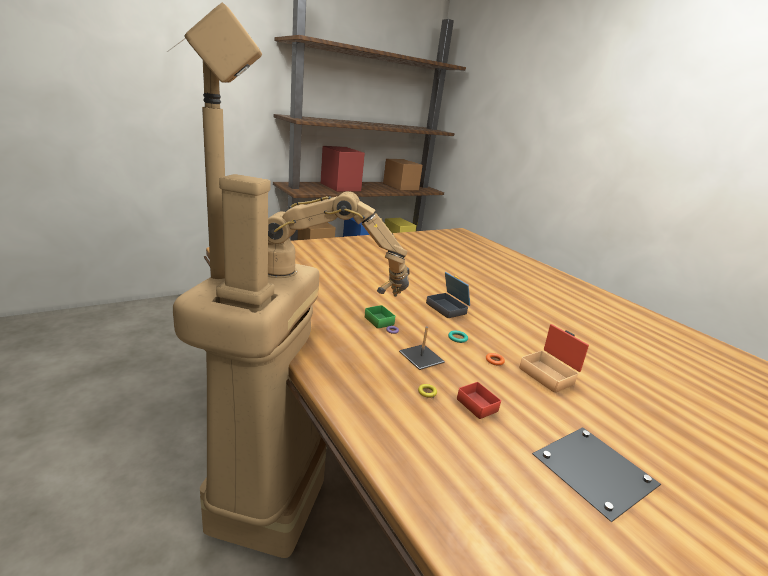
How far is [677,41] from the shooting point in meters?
2.283

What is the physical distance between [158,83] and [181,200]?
76.2cm

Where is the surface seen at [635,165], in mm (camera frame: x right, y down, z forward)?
(1479, -720, 2539)

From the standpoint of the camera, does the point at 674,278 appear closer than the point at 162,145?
Yes

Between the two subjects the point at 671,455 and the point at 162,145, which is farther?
the point at 162,145

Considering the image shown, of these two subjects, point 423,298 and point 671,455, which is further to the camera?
point 423,298

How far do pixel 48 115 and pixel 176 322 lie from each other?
222.6cm

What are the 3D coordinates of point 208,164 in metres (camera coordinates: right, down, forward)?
(-0.478, -0.336, 1.176)

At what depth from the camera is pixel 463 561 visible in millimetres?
823

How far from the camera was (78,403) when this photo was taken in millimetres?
2183

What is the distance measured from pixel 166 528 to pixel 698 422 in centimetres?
188.1

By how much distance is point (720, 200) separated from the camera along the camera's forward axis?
2.217m

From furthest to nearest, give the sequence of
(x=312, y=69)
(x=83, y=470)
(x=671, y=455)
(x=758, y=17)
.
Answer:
(x=312, y=69) > (x=758, y=17) > (x=83, y=470) > (x=671, y=455)

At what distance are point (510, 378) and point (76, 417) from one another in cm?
205.3

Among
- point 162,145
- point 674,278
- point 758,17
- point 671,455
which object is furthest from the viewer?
point 162,145

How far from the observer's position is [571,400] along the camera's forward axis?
1.337 metres

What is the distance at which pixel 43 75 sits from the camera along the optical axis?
245.4 centimetres

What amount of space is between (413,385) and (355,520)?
822 mm

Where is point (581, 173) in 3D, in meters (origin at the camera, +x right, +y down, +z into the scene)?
(1.292, -0.749, 2.825)

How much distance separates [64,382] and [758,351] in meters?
3.597

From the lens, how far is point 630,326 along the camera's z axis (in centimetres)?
188.5

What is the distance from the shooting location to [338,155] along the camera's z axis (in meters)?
3.242

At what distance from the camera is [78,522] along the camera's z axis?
63.93 inches
